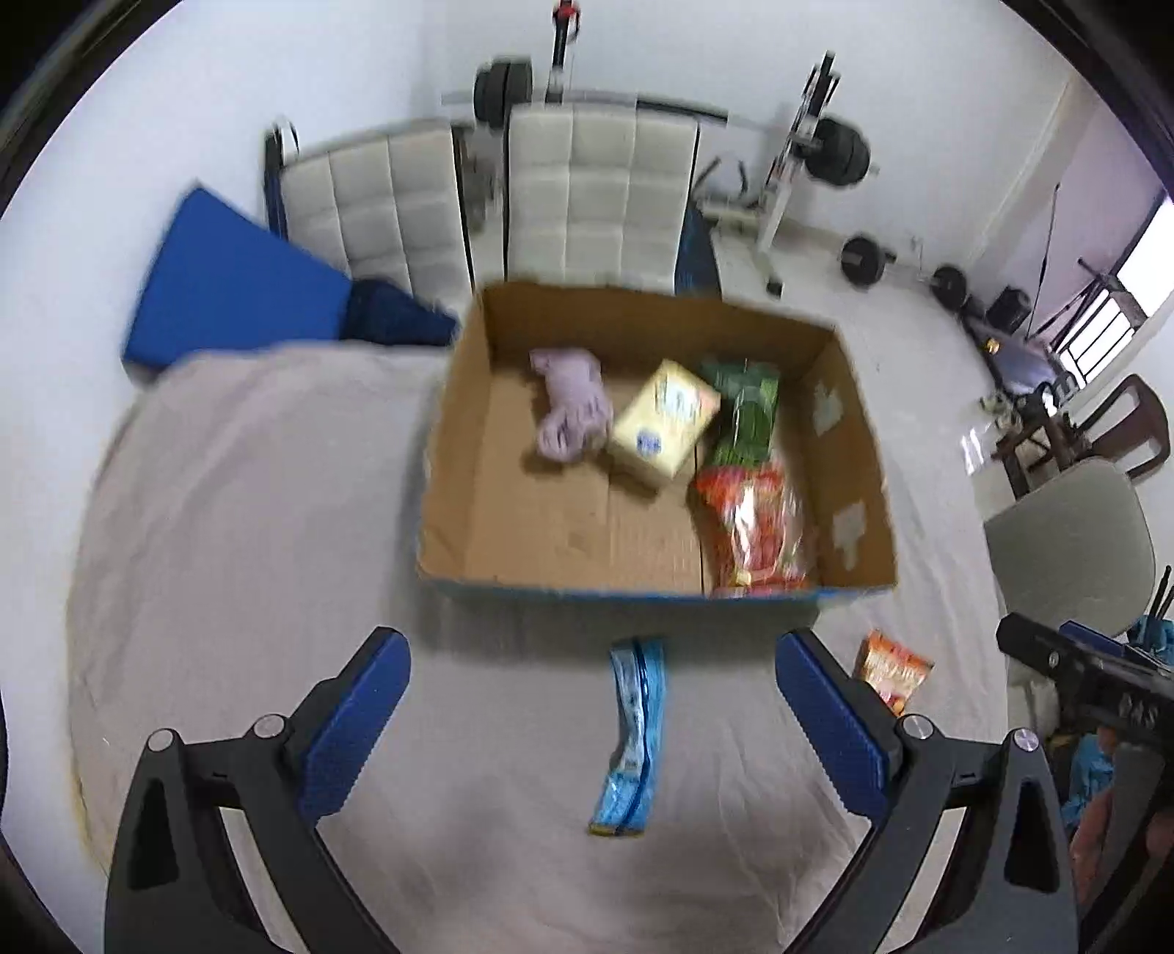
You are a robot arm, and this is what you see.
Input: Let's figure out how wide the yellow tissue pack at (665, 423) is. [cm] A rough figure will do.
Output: 8 cm
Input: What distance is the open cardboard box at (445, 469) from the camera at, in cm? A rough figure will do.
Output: 34 cm
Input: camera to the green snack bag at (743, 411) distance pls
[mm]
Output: 409 mm
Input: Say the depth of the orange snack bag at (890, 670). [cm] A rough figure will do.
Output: 36 cm
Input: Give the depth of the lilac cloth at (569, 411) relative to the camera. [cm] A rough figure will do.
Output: 43 cm
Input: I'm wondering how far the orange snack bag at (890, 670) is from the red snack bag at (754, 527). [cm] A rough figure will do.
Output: 22 cm
